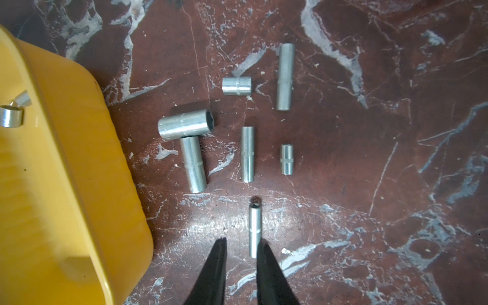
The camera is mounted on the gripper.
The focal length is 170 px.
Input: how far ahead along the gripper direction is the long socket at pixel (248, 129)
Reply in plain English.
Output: I'd say 7.6 centimeters.
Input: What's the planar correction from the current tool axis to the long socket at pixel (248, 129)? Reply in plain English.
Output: 0.6 centimeters to the right and 3.7 centimeters up, then it's aligned.
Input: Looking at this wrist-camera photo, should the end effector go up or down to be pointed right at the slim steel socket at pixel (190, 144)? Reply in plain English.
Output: Up, in the image.
